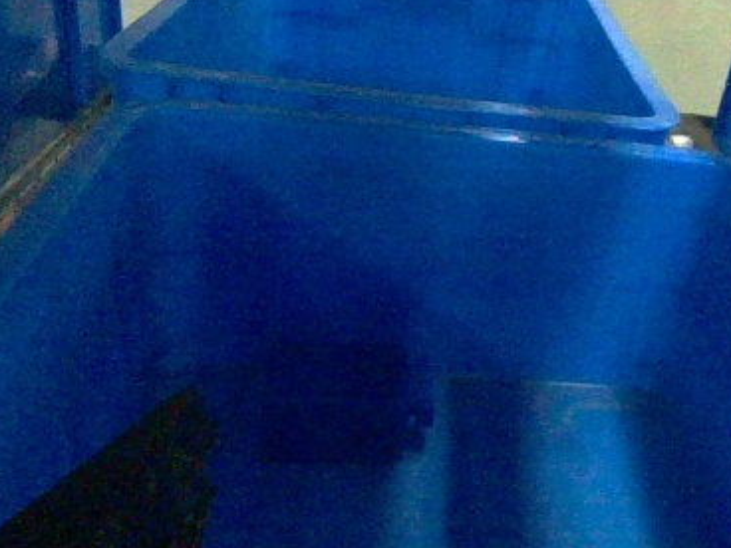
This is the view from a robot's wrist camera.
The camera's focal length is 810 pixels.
depth separation the spot at pixel (x=382, y=513) to the spot at pixel (x=292, y=58): 438 mm
the spot at pixel (x=602, y=326) range from camera: 456 mm
the spot at pixel (x=122, y=163) camera range: 380 mm
the spot at pixel (x=229, y=253) camera range: 447 mm
the spot at pixel (x=296, y=455) z distance from camera: 432 mm
estimated depth of the spot at pixel (x=620, y=294): 443 mm
the spot at pixel (x=292, y=58) to the spot at pixel (x=382, y=513) dist: 562 mm
